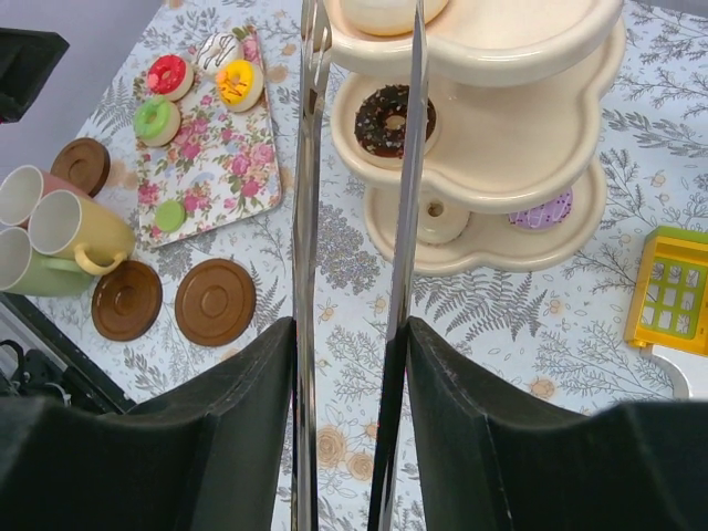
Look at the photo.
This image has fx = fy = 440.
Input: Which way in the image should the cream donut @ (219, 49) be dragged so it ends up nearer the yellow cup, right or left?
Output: left
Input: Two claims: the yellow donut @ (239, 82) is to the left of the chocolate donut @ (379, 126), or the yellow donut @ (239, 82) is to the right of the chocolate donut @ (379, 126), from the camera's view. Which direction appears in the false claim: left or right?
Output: right
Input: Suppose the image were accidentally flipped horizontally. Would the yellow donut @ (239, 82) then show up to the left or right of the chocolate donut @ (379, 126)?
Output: right
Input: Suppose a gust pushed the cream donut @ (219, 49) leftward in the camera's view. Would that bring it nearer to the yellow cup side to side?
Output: yes
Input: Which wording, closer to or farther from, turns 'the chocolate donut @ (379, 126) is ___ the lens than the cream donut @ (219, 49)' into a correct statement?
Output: closer to
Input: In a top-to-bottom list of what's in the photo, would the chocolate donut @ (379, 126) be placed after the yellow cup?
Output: no
